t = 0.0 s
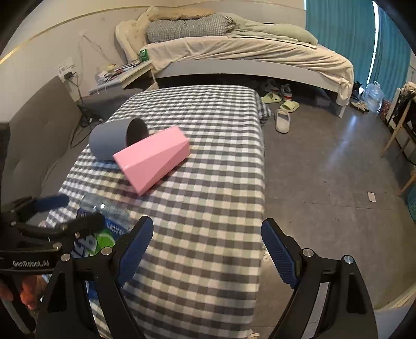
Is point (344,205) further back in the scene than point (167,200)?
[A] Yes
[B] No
A
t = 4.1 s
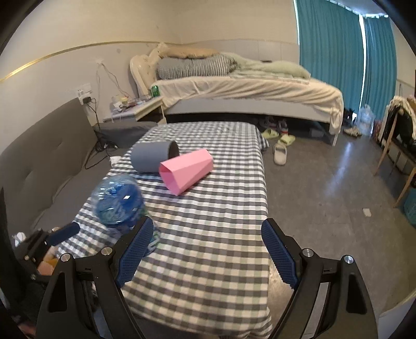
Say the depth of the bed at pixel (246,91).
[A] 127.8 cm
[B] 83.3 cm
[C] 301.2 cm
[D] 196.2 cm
A
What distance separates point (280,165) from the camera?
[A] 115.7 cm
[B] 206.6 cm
A
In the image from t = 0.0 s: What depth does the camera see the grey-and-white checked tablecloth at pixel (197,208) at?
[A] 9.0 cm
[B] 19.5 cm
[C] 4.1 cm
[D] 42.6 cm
B
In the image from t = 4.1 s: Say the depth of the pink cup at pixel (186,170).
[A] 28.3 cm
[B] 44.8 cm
A
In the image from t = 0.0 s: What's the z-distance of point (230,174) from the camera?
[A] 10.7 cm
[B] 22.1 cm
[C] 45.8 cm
B
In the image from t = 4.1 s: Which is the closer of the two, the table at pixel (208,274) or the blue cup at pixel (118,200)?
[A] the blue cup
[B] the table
A
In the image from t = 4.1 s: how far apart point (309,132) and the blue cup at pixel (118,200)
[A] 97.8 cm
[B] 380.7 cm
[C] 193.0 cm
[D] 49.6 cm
C
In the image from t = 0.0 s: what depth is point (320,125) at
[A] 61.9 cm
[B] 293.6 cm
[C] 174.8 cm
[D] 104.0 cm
D
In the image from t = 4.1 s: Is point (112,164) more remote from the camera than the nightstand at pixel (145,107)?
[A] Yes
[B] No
B
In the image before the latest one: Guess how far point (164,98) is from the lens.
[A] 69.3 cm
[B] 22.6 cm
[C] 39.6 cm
C
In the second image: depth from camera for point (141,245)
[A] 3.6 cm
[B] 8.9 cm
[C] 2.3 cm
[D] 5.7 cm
B
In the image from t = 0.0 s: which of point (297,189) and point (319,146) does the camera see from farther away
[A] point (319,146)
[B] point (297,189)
A
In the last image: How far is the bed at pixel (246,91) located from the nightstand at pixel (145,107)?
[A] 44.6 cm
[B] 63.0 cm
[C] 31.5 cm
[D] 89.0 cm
D
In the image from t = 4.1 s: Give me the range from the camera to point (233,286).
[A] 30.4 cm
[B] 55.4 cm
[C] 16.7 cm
C
